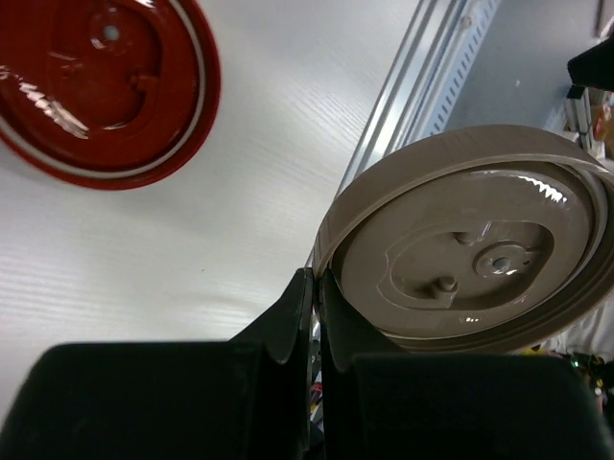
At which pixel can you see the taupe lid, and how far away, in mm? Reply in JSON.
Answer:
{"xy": [470, 260], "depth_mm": 145}

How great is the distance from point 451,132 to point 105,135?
0.565ft

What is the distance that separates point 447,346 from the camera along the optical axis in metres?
0.17

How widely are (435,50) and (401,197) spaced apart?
339 mm

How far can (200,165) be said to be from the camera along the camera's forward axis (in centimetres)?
24.7

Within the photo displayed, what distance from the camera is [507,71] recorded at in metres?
0.52

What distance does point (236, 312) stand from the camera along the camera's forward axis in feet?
1.03

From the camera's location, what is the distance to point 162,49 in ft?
0.66

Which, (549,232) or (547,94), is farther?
(547,94)

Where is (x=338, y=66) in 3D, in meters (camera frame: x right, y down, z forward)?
(0.021, -0.133, 0.303)

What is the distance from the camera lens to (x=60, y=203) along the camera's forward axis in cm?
19.7

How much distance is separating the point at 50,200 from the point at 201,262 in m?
0.10

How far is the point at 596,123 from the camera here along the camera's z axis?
825 mm

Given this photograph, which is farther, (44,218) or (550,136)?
(44,218)

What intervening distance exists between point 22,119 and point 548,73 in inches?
29.02

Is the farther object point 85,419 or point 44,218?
point 44,218

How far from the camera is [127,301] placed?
9.52 inches

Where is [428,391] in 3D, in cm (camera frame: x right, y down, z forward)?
(1.0, 1.3, 3.1)
